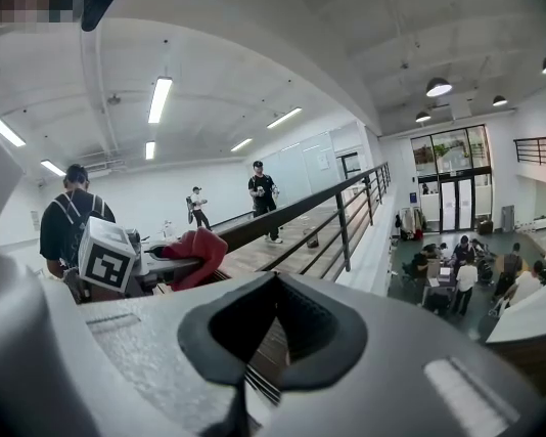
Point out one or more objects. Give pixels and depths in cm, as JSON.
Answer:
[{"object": "handrail", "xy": [298, 209], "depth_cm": 85.8}, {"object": "cloth", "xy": [192, 252], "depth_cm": 26.4}]

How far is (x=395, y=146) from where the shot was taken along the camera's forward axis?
4890 millimetres

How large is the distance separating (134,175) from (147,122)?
2104 millimetres

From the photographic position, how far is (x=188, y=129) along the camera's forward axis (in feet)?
13.491

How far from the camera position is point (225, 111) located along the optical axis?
371.3 cm

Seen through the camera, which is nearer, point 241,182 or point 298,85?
point 298,85

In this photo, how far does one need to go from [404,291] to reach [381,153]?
17.338ft

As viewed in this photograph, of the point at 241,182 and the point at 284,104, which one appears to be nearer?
the point at 284,104

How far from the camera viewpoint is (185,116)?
132.03 inches

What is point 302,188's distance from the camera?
5204 millimetres

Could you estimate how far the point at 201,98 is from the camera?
9.354 feet

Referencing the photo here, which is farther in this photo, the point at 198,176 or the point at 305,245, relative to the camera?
the point at 198,176

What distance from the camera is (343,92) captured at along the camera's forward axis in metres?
1.487

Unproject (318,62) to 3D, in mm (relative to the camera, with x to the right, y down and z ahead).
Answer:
(420, -1417, 968)

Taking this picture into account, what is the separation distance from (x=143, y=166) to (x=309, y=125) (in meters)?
5.672

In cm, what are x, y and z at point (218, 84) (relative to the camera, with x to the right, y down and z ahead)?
(-123.2, -286.9, 252.2)

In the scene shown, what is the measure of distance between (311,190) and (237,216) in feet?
11.206

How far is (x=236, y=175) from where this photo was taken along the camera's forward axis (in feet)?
21.712
